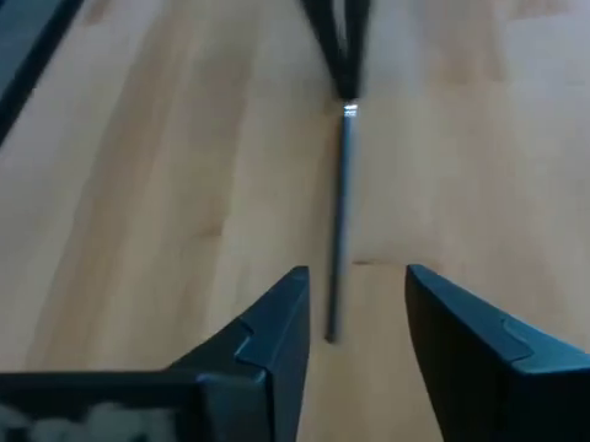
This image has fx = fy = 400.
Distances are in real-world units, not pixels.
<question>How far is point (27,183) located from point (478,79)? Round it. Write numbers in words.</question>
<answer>Twenty-three centimetres.</answer>
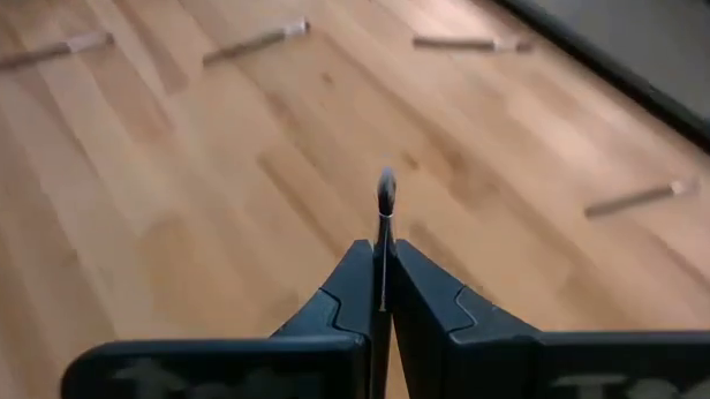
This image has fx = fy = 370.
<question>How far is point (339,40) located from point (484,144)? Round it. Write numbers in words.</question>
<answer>Twenty-two centimetres.</answer>
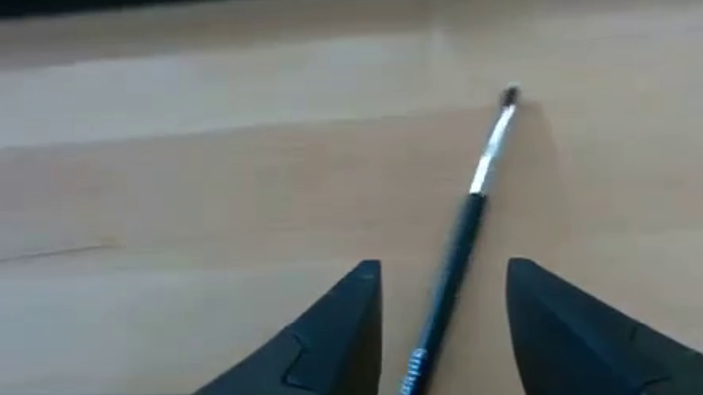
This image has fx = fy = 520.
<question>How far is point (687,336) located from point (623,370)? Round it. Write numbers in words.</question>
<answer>Nine centimetres.</answer>
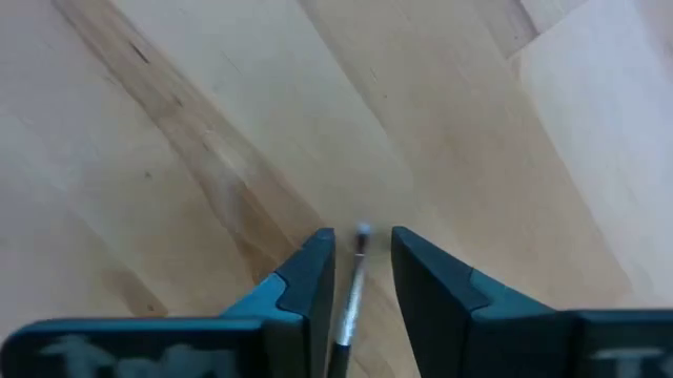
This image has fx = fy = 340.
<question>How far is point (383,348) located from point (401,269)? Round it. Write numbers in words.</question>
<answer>Four centimetres.</answer>
